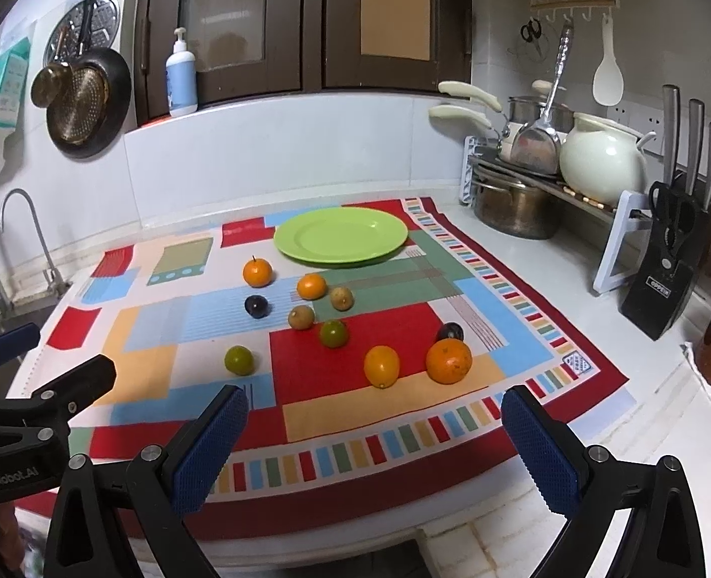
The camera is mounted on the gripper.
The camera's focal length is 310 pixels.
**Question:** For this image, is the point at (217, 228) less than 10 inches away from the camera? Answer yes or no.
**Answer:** No.

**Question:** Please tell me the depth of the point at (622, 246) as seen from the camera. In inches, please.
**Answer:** 17.2

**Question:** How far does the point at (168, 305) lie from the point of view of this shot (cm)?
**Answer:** 36.9

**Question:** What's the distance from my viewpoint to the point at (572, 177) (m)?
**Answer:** 0.358

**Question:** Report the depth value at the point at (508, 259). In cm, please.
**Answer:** 45.2

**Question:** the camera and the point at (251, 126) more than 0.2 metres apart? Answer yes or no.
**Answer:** Yes.

